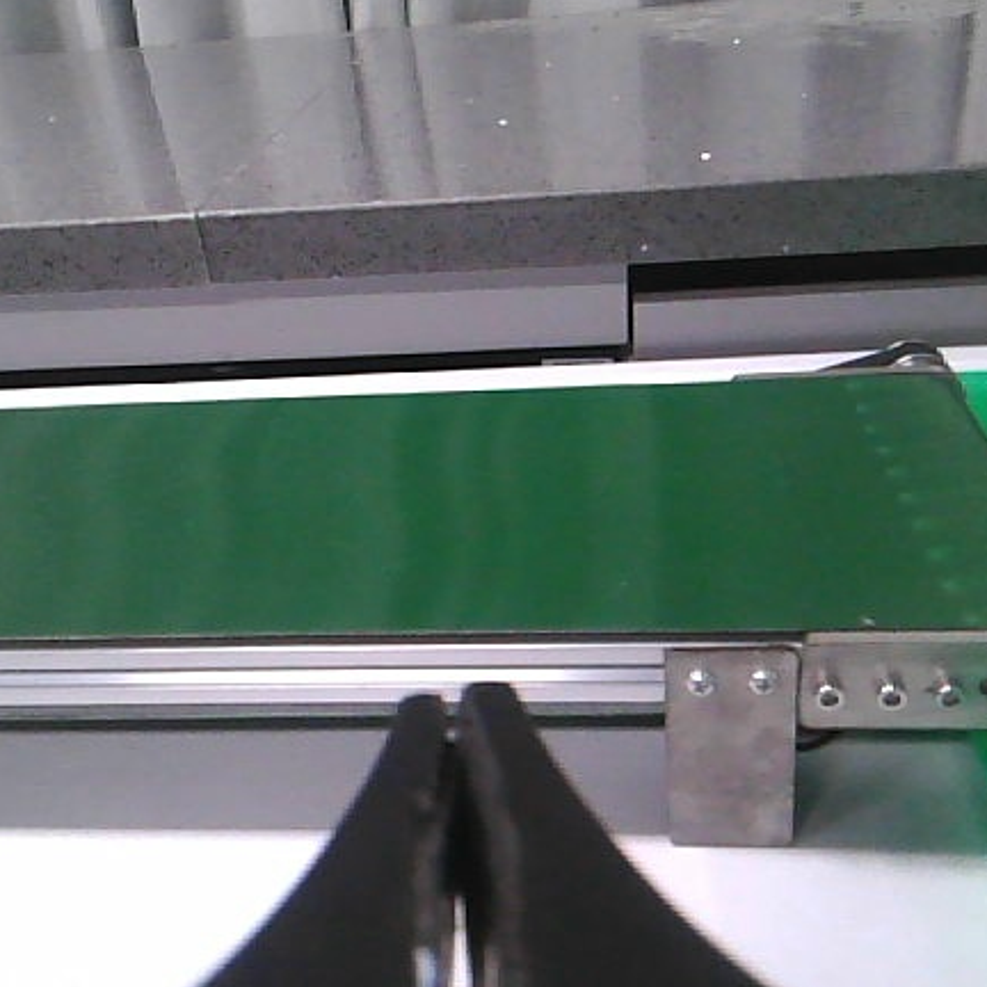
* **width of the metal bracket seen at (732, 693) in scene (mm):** 32
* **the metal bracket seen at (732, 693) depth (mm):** 287
